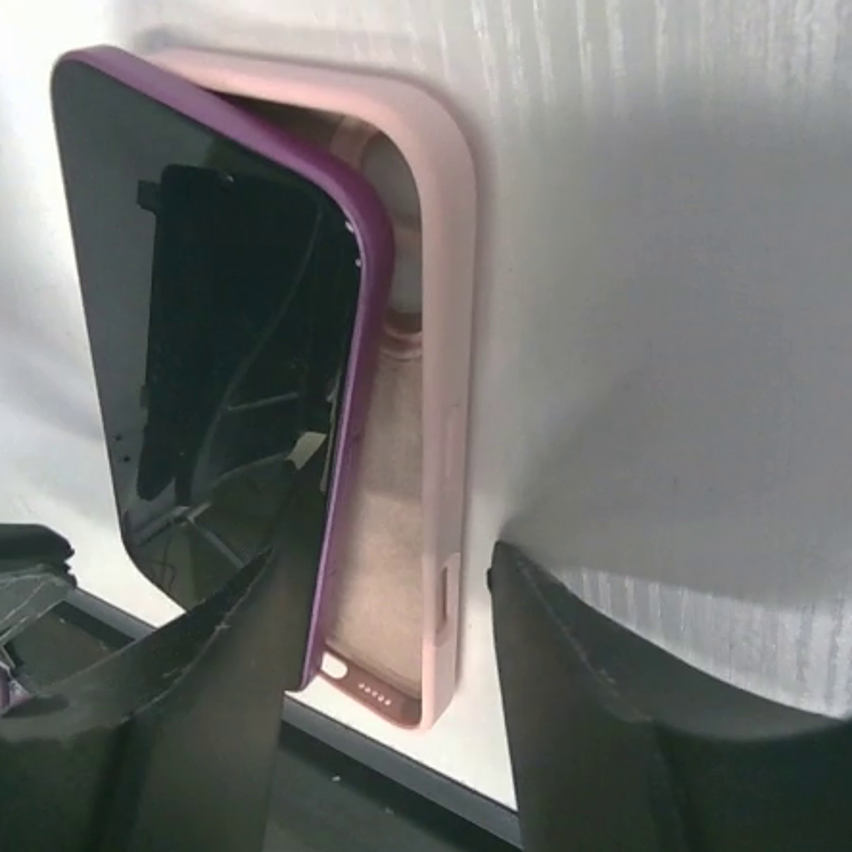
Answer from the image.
Input: Does the direction the gripper faces take it within 3 centimeters of the pink rubbery phone case at (386,104)? True or false?
Output: false
Input: Along the gripper's forward direction, how far do the fingertips have left to the pink rubbery phone case at (386,104), in centimeters?
Output: 2.2 centimeters
